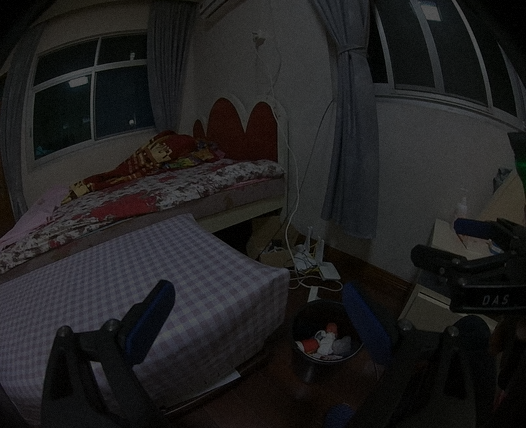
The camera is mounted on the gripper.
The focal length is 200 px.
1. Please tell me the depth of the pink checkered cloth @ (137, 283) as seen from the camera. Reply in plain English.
It's 41.4 cm away.
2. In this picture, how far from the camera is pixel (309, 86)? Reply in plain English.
Its depth is about 93.0 cm.
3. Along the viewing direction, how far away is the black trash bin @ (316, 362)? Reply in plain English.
I'd estimate 40.0 cm.
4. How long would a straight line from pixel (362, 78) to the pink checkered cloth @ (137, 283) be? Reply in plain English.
105.8 cm
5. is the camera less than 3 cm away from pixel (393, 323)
no
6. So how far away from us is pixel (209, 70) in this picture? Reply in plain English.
That's 158.1 cm.
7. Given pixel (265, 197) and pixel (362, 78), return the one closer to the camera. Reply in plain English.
Pixel (362, 78).
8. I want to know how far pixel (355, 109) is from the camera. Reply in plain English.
It's 66.2 cm away.
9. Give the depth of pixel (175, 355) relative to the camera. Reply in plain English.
28.7 cm, roughly.
